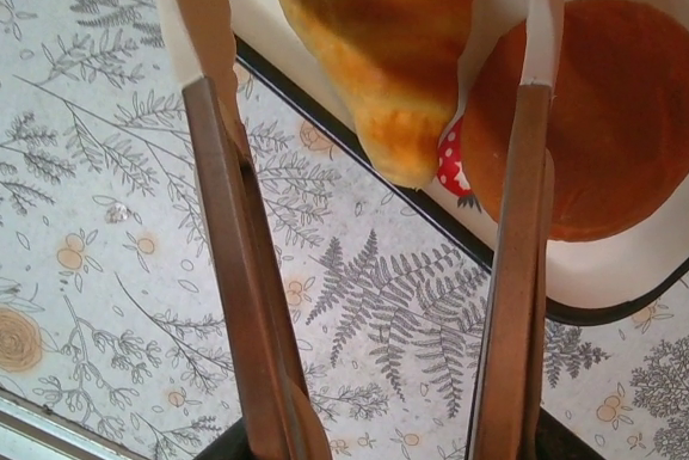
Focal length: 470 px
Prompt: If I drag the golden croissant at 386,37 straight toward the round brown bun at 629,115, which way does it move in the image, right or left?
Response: right

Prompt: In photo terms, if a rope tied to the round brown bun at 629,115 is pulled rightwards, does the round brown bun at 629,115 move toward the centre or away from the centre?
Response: away from the centre

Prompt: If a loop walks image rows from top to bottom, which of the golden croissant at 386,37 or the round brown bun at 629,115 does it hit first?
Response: the golden croissant

